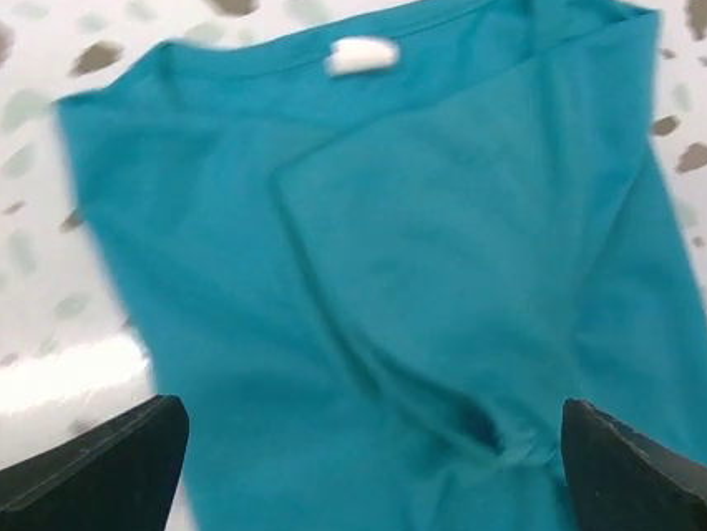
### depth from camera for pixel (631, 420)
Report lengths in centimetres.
I'd estimate 26.2 cm.

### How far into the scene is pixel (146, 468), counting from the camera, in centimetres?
It's about 12.6 cm away.

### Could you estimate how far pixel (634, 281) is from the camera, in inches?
That's 10.8 in.

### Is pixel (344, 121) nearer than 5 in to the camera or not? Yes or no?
no

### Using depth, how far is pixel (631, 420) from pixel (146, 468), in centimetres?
That's roughly 21.0 cm.

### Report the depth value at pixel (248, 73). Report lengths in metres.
0.281 m, roughly.

